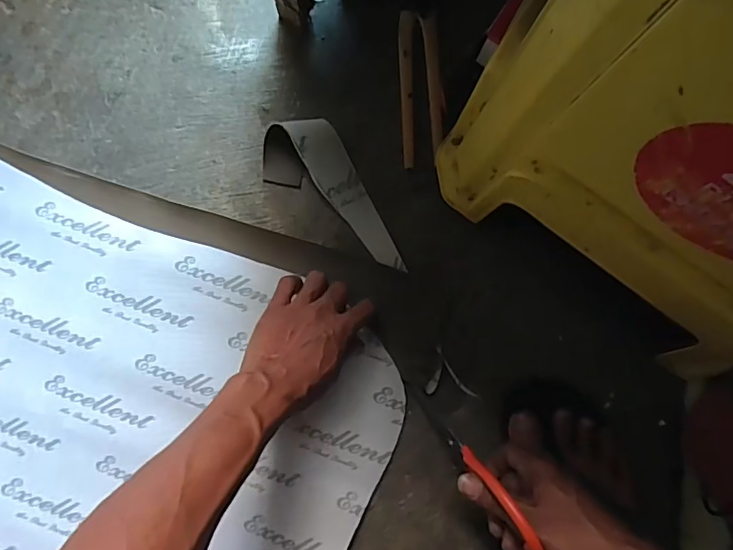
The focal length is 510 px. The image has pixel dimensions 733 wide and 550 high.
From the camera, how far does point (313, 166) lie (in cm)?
53.3

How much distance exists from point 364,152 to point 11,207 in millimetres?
387

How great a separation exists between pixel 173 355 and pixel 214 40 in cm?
35.4

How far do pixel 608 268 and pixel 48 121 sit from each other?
0.603 metres

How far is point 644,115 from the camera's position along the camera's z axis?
0.868 ft

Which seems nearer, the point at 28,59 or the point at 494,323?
the point at 494,323

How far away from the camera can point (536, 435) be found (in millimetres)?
493

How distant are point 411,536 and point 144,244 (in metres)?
0.413

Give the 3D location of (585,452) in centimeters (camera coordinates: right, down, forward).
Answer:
(21.4, 17.3, 48.6)

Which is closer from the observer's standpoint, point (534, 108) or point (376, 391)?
point (534, 108)

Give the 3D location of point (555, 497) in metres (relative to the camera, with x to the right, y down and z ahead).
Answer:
(0.151, 0.178, 0.401)

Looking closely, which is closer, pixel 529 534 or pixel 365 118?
pixel 529 534

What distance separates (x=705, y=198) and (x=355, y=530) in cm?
43.0

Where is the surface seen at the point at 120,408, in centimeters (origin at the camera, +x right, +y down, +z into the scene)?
(-25.2, 13.8, 54.6)

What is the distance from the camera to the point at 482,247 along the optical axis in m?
0.521

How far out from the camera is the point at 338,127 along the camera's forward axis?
0.556 m

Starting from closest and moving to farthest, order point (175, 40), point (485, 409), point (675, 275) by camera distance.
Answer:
1. point (675, 275)
2. point (485, 409)
3. point (175, 40)

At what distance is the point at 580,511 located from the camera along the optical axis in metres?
0.388

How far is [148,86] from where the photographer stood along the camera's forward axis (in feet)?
1.898

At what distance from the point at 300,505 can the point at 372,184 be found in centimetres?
33.8

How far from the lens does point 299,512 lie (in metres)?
0.521

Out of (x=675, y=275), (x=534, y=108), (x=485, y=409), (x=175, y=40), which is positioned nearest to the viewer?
(x=534, y=108)

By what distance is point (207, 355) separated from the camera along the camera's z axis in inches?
21.49
